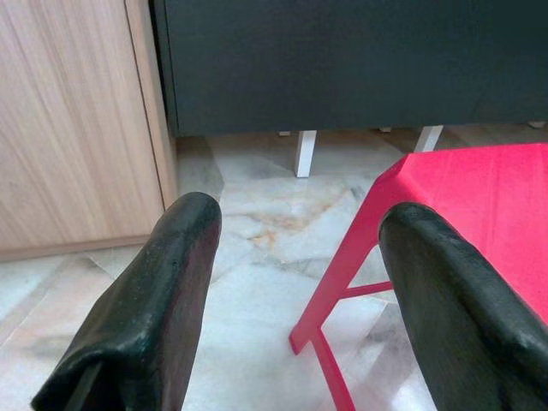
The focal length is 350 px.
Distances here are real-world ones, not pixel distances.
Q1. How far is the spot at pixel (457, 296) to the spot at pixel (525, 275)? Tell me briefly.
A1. approx 249 millimetres

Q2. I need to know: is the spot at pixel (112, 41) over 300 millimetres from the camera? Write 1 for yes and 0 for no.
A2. 1

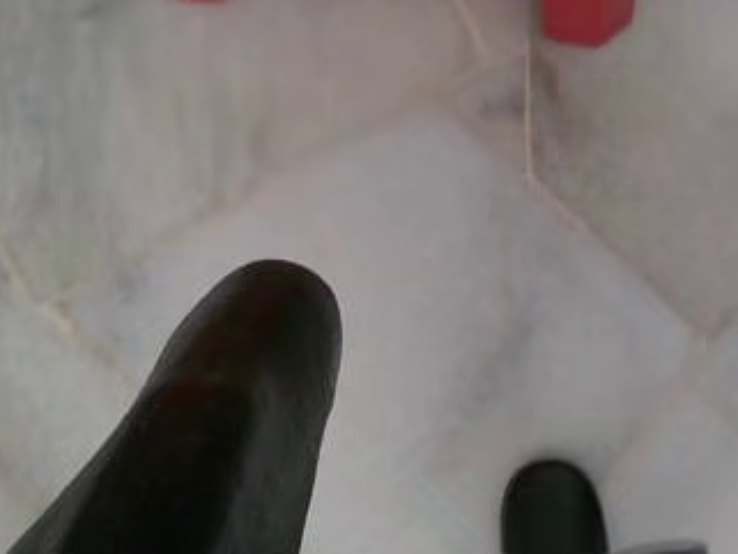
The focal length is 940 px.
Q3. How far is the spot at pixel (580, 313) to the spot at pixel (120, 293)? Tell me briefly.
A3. approx 326 millimetres

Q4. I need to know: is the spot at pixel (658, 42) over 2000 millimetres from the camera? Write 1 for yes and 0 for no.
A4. 0

